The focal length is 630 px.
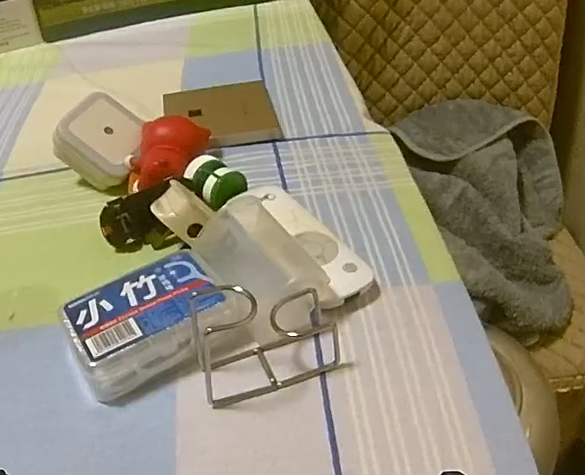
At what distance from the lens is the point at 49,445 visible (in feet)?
0.935

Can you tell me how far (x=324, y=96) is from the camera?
54.4cm

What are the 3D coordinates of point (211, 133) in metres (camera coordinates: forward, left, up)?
(0.485, 0.061, 0.082)

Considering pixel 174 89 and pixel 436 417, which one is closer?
pixel 436 417

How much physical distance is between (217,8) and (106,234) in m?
0.426

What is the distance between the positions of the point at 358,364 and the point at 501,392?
7.6 centimetres

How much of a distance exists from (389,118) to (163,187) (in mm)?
578

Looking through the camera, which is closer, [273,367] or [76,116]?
[273,367]

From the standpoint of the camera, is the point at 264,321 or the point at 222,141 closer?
the point at 264,321

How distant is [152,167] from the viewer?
1.365 ft

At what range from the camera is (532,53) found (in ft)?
2.884

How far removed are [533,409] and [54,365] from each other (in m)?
0.369

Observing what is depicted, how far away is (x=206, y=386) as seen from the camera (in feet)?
1.013

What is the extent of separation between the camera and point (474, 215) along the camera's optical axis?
787mm

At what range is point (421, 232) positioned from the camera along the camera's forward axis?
0.402 m

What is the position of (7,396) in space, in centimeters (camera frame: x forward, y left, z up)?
(30.9, 15.4, -8.4)

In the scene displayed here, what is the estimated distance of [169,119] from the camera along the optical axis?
1.462 feet

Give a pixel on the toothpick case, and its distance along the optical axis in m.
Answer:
[141, 328], 0.302 m
